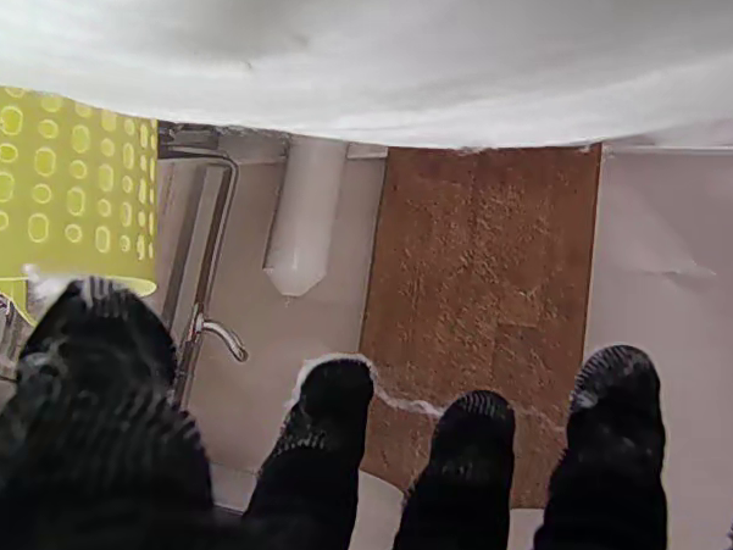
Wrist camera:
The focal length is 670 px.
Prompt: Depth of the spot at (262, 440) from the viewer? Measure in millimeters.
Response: 518 mm

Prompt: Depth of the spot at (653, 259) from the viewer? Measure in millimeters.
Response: 405 mm

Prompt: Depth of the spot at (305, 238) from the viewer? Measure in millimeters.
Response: 529 mm

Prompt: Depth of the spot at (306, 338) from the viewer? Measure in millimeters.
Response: 515 mm

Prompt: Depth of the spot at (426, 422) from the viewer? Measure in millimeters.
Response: 458 mm

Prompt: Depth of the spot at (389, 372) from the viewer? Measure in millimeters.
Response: 478 mm

